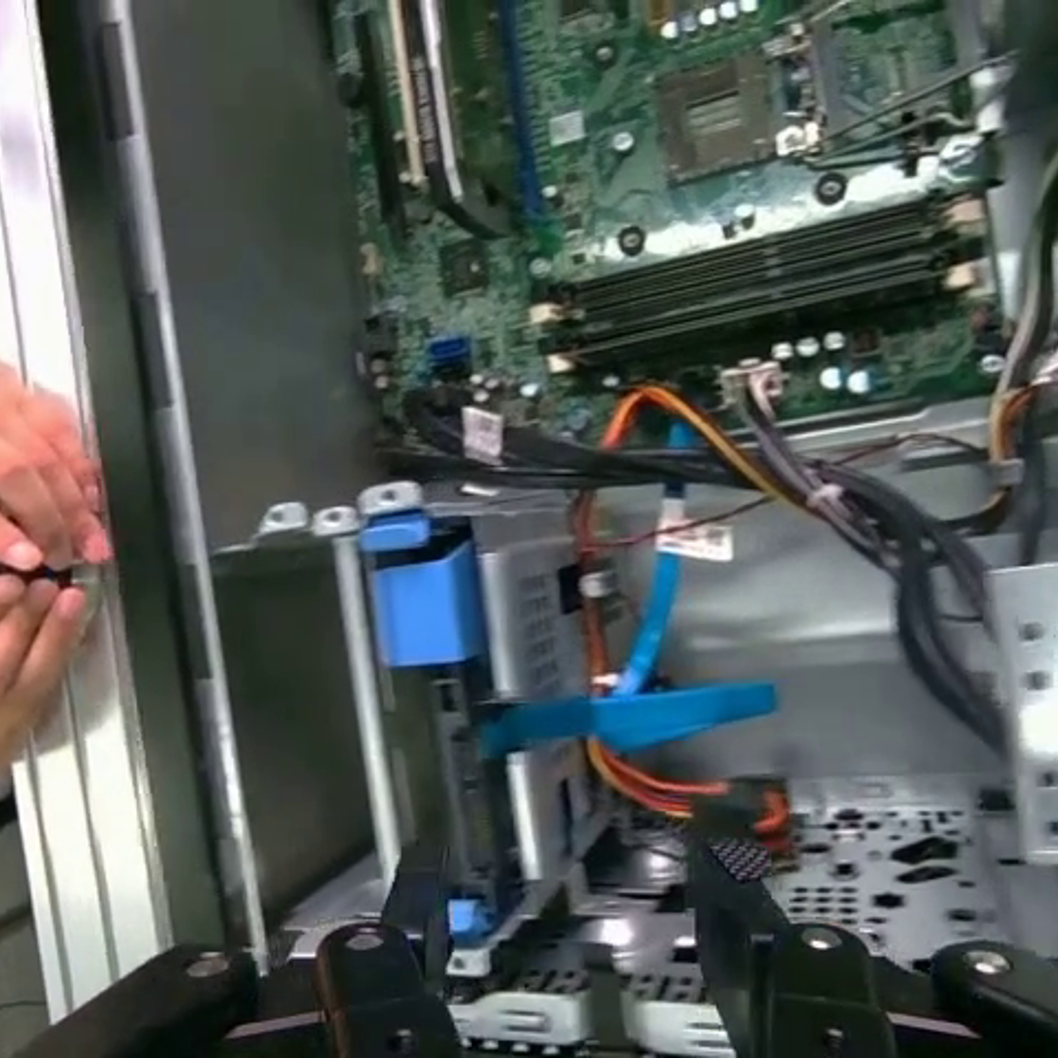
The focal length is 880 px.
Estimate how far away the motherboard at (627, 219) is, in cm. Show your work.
True span ≈ 24.7 cm
Edge pixels: (360, 219), (984, 219)
Span in pixels = 984 - 360 = 624 px
Depth = focal length × true span / span in pixels = 880 × 24.7 / 624 = 34.8 cm
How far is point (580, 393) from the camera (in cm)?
35.3
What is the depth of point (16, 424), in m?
0.458
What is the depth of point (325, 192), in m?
0.365
